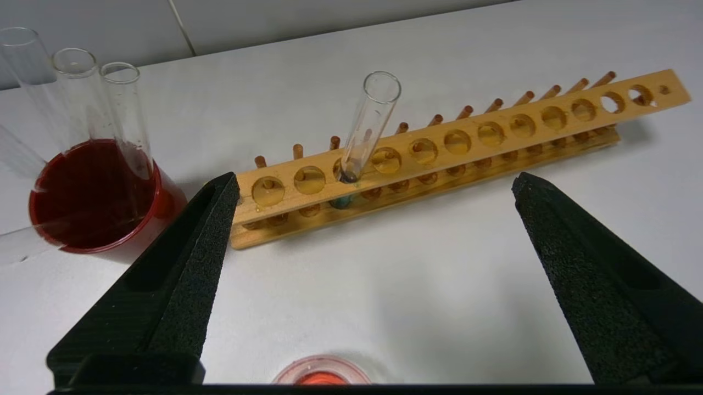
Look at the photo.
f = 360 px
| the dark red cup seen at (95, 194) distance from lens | 26.9cm |
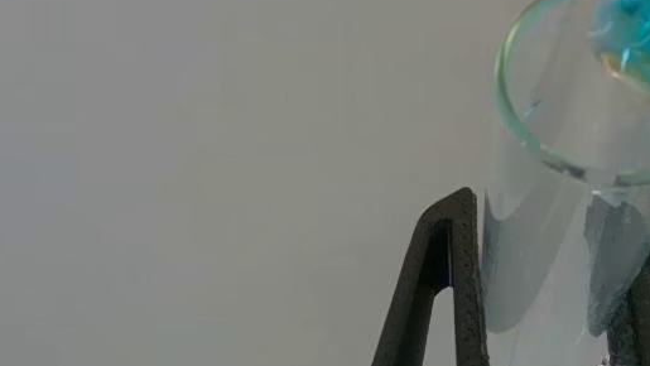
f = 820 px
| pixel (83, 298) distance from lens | 48.1cm |
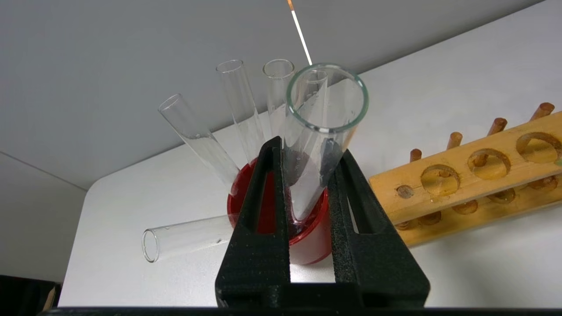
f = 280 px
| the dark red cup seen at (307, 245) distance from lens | 20.9cm |
